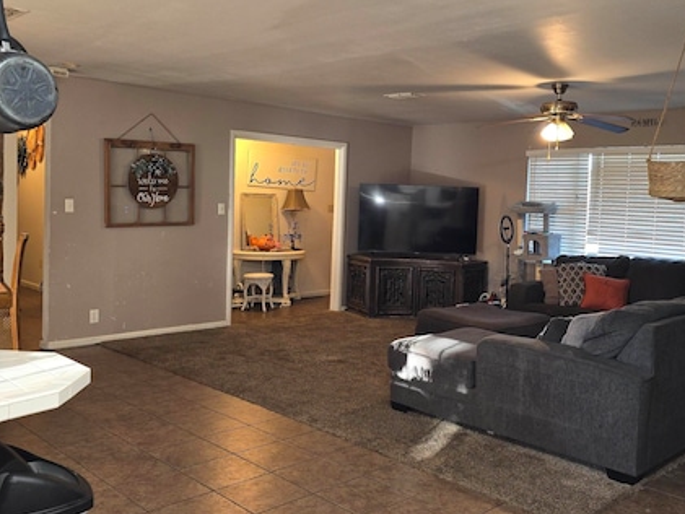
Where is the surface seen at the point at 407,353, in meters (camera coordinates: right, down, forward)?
(0.42, 0.62, 4.56)

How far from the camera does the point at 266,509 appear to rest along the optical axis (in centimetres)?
324

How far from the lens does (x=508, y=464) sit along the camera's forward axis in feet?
12.4

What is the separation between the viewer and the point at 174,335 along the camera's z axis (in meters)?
6.77

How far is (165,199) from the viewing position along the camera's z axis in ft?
21.9

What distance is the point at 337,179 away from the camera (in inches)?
328

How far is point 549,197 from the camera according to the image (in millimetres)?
7632

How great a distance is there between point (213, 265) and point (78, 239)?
137 cm

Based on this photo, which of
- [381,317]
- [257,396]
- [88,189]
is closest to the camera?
[257,396]

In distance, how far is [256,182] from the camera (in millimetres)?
8652

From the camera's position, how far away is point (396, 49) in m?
4.41

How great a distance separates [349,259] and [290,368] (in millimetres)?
2874

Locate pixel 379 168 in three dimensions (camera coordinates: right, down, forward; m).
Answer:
(0.46, -1.09, 8.66)

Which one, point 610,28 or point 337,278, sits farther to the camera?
point 337,278

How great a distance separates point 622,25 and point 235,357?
13.0ft

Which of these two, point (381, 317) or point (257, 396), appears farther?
point (381, 317)

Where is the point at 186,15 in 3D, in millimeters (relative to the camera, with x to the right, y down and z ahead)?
(-837, -1298, 3808)

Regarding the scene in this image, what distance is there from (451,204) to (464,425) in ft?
13.9

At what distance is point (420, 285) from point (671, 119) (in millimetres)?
3122

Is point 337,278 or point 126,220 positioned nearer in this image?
point 126,220

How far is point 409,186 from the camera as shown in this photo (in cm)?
828

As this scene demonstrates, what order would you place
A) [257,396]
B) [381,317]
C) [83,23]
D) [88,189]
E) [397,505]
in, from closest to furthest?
[397,505]
[83,23]
[257,396]
[88,189]
[381,317]

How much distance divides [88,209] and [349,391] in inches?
114
